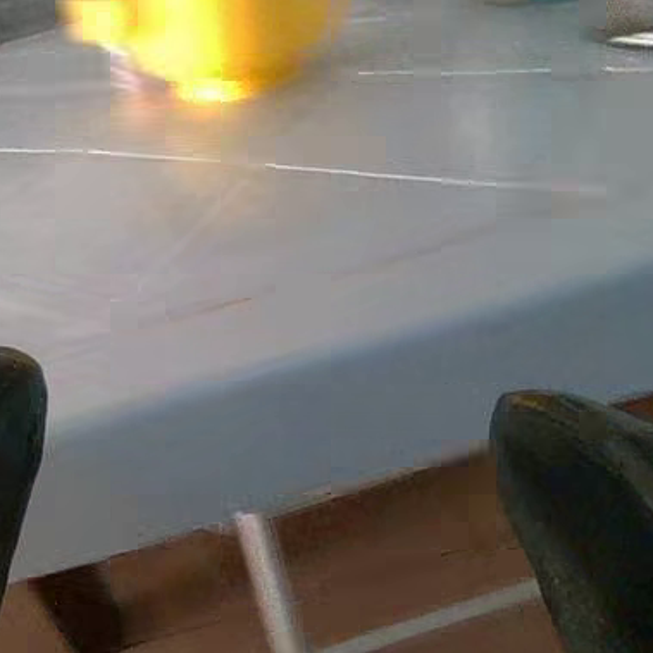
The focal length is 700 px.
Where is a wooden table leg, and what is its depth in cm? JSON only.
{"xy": [88, 597], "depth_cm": 86.9}
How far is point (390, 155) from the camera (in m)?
0.232
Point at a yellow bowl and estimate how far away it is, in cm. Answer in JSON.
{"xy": [223, 21], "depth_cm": 32.1}
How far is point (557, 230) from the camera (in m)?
0.176
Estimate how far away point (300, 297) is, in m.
0.172
